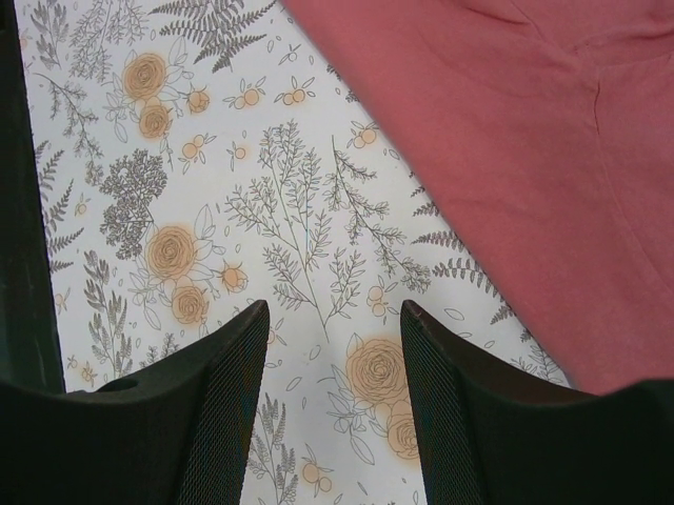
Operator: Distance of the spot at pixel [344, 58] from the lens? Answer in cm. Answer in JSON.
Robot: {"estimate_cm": 28.1}
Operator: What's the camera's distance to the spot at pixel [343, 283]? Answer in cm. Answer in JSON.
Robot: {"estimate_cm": 26.8}
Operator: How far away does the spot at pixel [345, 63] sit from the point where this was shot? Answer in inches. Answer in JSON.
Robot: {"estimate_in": 11.1}
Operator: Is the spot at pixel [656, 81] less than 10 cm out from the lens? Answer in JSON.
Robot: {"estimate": false}
